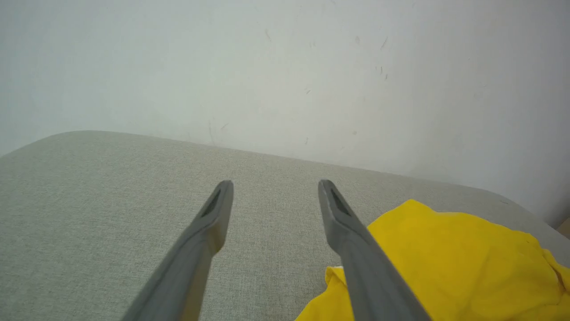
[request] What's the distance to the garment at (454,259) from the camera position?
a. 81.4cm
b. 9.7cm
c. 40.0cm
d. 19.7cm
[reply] d.
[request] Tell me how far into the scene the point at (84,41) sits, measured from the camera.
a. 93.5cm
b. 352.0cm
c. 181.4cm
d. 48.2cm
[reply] d.
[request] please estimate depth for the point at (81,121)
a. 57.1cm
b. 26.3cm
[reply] a.
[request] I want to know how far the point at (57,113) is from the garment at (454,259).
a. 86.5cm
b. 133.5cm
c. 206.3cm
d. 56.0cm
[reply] a.
